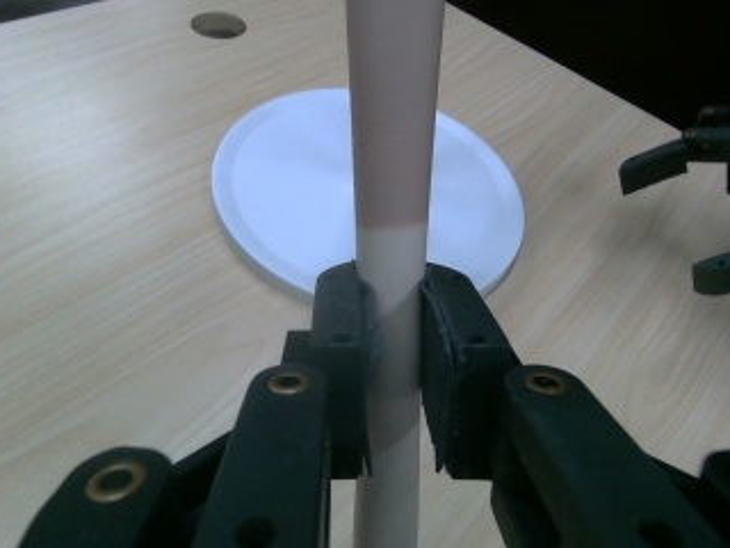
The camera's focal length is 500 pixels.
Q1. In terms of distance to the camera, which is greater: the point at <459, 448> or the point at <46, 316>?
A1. the point at <46, 316>

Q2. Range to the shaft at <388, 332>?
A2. around 9.7 centimeters

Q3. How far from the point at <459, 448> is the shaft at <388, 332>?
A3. around 2.5 centimeters

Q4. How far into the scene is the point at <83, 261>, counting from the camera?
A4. around 25.4 centimeters

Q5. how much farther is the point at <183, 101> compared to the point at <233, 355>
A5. around 11.3 centimeters

